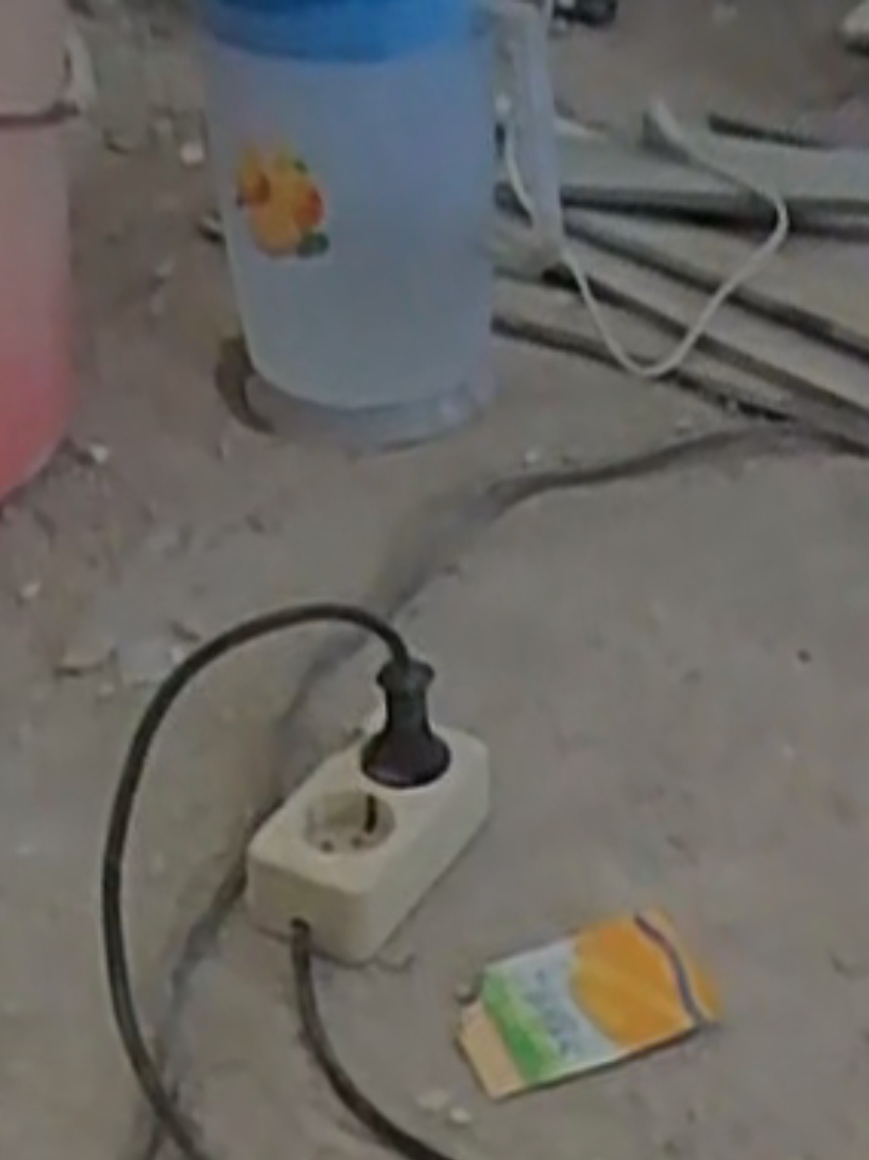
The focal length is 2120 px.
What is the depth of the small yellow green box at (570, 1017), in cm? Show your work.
Opposite edges: (459, 1047), (693, 958)
Real span ≈ 9.6 cm
Span in pixels = √((693 - 459)² + (1047 - 958)²) = 250 px
Distance from the camera = focal length · real span / span in pixels = 2120 · 9.6 / 250 = 81.4 cm
